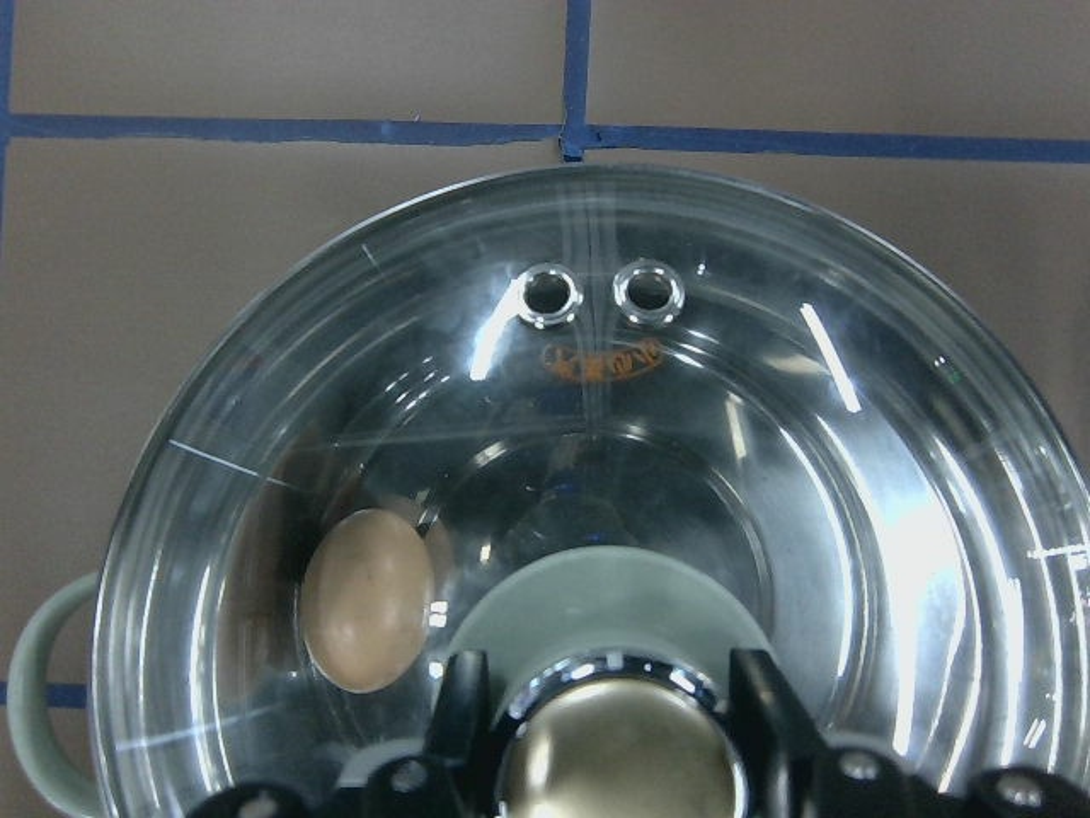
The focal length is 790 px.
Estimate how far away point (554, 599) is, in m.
0.15
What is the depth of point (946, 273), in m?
0.33
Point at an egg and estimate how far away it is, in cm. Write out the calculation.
Pixel: (363, 600)
Edge pixels: (306, 574), (431, 613)
Size in pixels = √((431 - 306)² + (613 - 574)²) = 131 px
Physical size ≈ 4.0 cm
Depth = focal length · physical size / size in pixels = 790 · 4.0 / 131 = 24.1 cm
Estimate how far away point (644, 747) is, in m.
0.13
